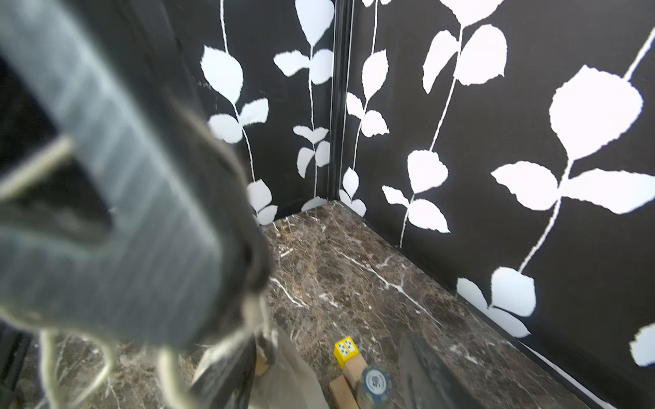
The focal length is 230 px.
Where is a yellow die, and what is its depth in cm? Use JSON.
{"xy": [346, 350], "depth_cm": 36.6}
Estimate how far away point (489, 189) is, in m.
0.41
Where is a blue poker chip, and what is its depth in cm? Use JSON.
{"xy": [374, 394], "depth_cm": 28.8}
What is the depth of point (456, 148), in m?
0.44
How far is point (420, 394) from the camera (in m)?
0.07
